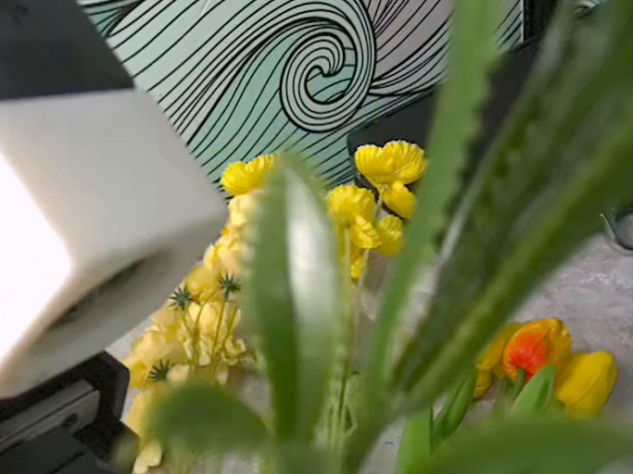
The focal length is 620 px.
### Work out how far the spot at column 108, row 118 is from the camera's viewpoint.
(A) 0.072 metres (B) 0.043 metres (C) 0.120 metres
A

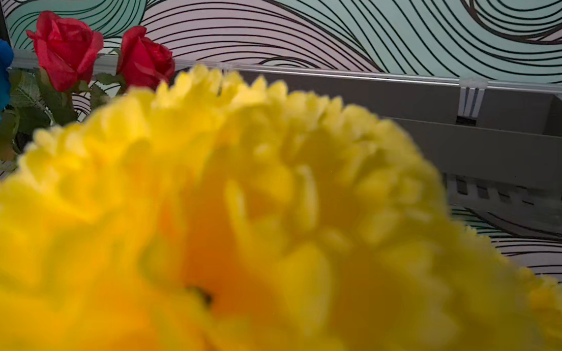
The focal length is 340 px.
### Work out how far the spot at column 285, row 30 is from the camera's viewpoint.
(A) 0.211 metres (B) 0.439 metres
B

